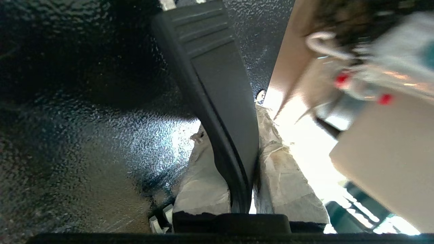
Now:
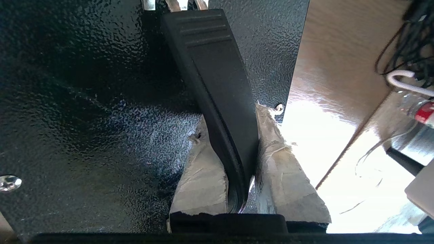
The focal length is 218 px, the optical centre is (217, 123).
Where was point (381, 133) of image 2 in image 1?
[307, 101]
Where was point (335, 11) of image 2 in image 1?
out of view
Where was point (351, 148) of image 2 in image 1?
[279, 117]
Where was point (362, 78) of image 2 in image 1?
[284, 41]
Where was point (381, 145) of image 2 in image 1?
[308, 114]
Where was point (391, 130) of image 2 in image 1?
[317, 98]
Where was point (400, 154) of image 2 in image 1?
[323, 121]
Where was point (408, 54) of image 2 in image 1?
[327, 16]
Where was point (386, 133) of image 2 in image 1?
[311, 101]
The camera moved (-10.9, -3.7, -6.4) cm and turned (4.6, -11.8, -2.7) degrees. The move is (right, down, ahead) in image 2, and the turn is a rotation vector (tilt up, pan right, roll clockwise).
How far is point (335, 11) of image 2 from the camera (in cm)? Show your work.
In image 1: out of view, so can't triangulate
Depth: about 46.9 cm
